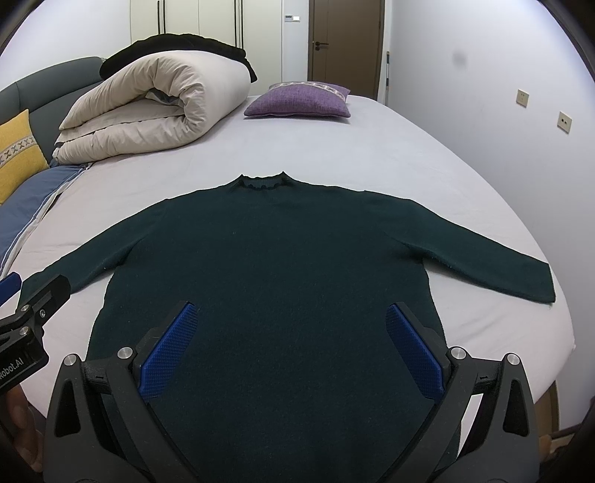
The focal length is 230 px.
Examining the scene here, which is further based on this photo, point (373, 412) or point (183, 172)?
point (183, 172)

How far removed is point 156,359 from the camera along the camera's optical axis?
0.08m

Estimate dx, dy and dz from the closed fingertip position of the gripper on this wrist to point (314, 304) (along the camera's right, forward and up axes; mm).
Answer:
(25, 126, -35)

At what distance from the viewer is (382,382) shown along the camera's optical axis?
0.19 m

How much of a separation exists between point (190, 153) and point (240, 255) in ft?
1.63

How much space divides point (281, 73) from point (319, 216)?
8.393 feet

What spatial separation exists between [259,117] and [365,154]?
1.815ft

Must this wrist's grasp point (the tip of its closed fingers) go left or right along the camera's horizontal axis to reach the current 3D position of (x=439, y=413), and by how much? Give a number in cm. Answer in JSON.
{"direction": "right", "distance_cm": 4.5}

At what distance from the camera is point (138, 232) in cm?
34.2

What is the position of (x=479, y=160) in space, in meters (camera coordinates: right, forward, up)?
(1.172, 1.008, 0.504)

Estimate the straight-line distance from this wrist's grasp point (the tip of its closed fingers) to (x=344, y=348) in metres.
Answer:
0.13

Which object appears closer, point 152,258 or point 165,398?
point 165,398

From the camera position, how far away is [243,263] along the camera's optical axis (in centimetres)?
29.6

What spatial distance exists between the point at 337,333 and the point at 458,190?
1.713ft

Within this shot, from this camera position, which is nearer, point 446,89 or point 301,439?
point 301,439

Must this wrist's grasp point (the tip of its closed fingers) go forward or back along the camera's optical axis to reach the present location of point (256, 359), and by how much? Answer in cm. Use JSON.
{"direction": "forward", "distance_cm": 7.8}

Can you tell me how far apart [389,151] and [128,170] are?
82.4 centimetres

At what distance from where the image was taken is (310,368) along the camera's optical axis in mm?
204

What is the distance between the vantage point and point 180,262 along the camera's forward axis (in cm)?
29.2

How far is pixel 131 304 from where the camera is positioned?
0.23 metres

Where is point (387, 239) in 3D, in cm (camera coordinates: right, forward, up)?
(14.8, 33.2, 0.3)

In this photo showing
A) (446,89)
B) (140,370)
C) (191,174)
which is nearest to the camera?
(140,370)

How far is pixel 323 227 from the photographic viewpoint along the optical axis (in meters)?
0.35

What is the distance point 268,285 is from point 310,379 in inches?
4.74

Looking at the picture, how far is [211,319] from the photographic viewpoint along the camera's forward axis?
0.770 feet

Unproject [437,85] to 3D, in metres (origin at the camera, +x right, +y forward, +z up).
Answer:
(1.104, 1.172, 1.171)

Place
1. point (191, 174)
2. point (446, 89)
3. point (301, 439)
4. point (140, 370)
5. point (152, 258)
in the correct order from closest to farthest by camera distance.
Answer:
point (140, 370), point (301, 439), point (152, 258), point (191, 174), point (446, 89)
